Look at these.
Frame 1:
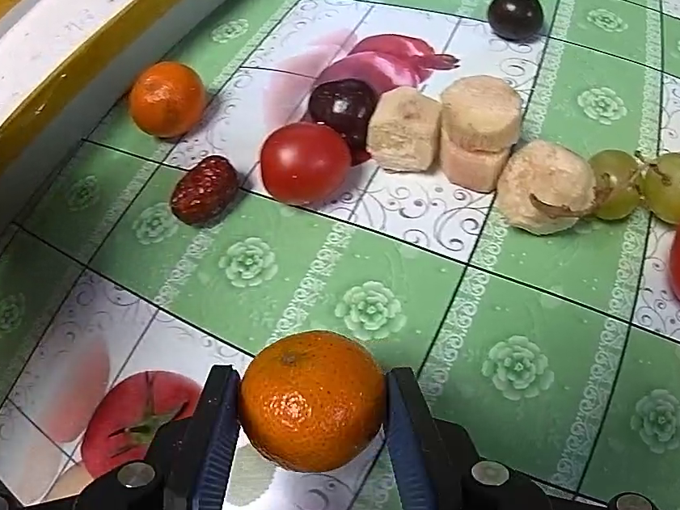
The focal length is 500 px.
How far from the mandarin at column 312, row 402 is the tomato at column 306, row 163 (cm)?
9.1 centimeters
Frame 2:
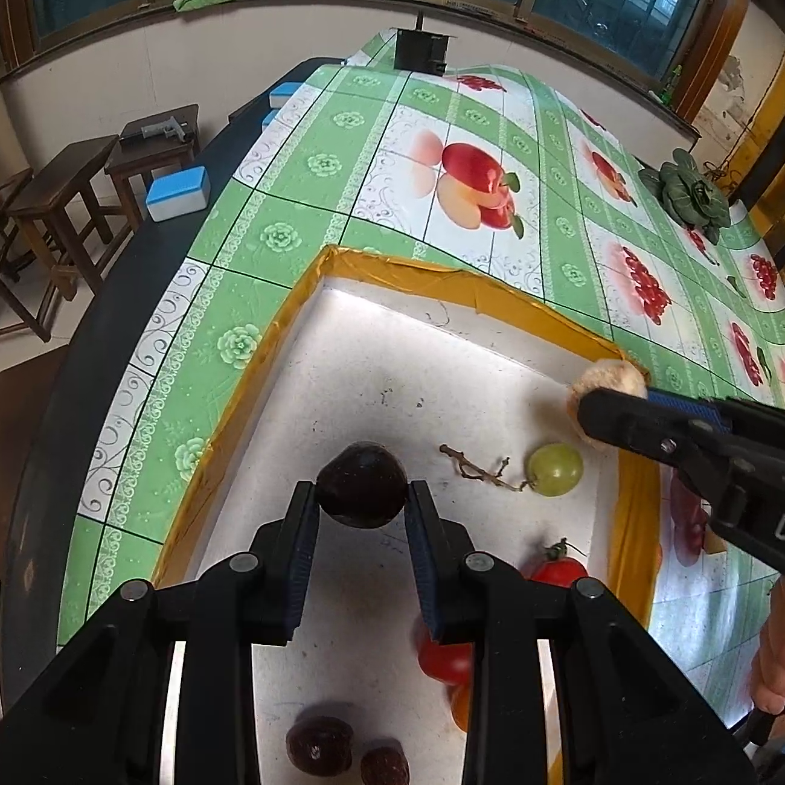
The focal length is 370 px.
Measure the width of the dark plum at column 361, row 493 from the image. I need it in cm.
2.9 centimeters
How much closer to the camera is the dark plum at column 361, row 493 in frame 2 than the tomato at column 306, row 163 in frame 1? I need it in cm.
5.7 centimeters
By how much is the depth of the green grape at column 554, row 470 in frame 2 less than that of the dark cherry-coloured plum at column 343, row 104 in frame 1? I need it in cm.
3.2 centimeters
